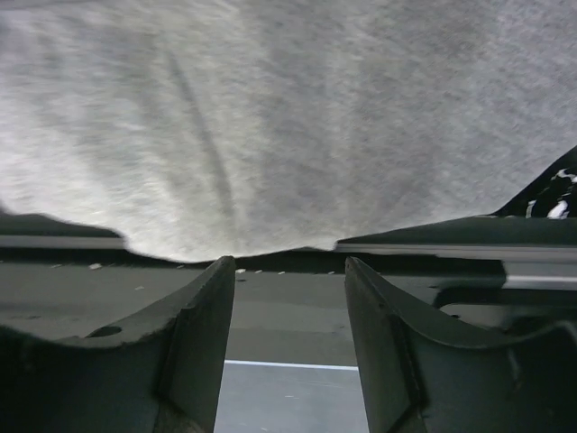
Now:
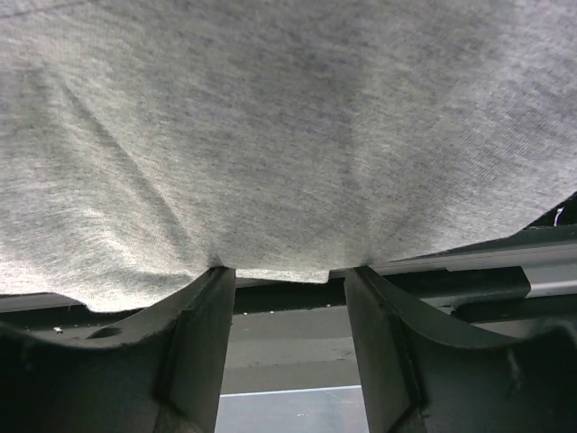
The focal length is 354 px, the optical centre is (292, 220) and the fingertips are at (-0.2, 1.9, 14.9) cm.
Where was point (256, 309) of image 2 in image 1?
[267, 269]
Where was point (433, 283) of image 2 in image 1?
[424, 265]
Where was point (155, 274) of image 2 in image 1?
[196, 224]
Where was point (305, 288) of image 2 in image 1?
[315, 252]
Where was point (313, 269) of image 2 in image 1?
[326, 235]
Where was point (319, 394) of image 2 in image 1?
[312, 372]
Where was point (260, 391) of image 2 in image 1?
[256, 361]
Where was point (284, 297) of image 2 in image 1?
[293, 260]
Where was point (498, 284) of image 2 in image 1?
[479, 272]
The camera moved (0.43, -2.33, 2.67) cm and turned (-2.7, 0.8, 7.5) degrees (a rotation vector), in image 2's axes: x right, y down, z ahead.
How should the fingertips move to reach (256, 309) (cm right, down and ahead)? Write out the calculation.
Match in image 1: (267, 269)
Lens distortion: small
Corrected for the turn = (267, 269) rotated by (2.7, -0.8, -7.5) degrees = (268, 255)
Shift in y = 255 − 309 = -54 px
Pixels from centre = 255 − 220 = 35 px
Depth = (focal length × move down − pixels from centre × move ahead) ÷ shift = (354 × (-2.33) − 35 × 2.67) ÷ (-54) = (-824.82 − 93.45) ÷ (-54) = -918.27 ÷ (-54) = 17.0 cm
Right of the camera = (x − centre x) × depth ÷ focal length = (256 − 292) × 17.0 ÷ 354 = -1.7 cm
Down from the camera = (y − centre y) × depth ÷ focal length = (309 − 220) × 17.0 ÷ 354 = 4.3 cm
Offset = (right, down, depth) − fingertips = (-1.7, 4.3, 17.0) − (-0.2, 1.9, 14.9) = (-1.5, 2.4, 2.1) cm
Between the fingers? no
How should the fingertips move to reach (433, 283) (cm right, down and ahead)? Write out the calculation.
Match in image 1: (424, 265)
Lens distortion: small
Corrected for the turn = (424, 265) rotated by (2.7, -0.8, -7.5) degrees = (422, 231)
Shift in y = 231 − 283 = -52 px
Pixels from centre = 231 − 220 = 11 px
Depth = (focal length × move down − pixels from centre × move ahead) ÷ shift = (354 × (-2.33) − 11 × 2.67) ÷ (-52) = (-824.82 − 29.37) ÷ (-52) = -854.19 ÷ (-52) = 16.4 cm
Right of the camera = (x − centre x) × depth ÷ focal length = (433 − 292) × 16.4 ÷ 354 = 6.5 cm
Down from the camera = (y − centre y) × depth ÷ focal length = (283 − 220) × 16.4 ÷ 354 = 2.9 cm
Offset = (right, down, depth) − fingertips = (6.5, 2.9, 16.4) − (-0.2, 1.9, 14.9) = (6.7, 1.0, 1.5) cm
Between the fingers? no
